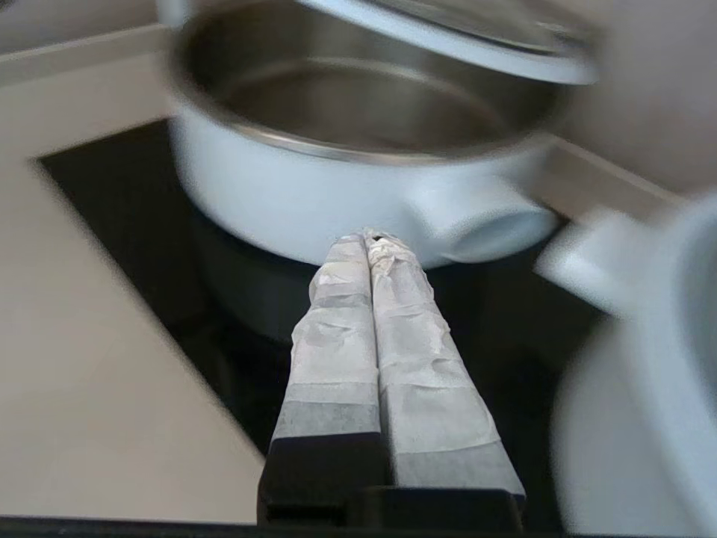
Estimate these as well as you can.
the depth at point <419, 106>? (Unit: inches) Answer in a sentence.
The camera is 20.7 in from point <419, 106>.
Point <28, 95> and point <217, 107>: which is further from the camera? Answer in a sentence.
Point <28, 95> is the more distant one.
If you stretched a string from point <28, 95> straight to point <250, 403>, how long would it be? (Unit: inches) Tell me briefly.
18.6 in
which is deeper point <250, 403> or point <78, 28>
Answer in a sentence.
My answer is point <78, 28>.
